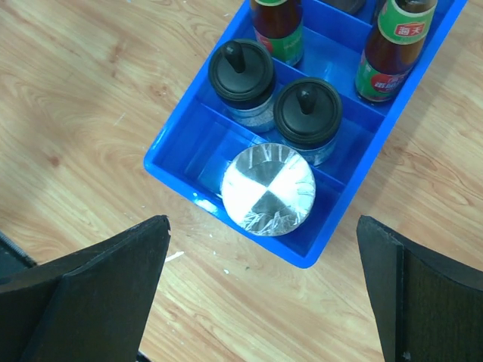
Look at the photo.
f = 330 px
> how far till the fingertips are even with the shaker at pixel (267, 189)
About 0.065 m, forward only.
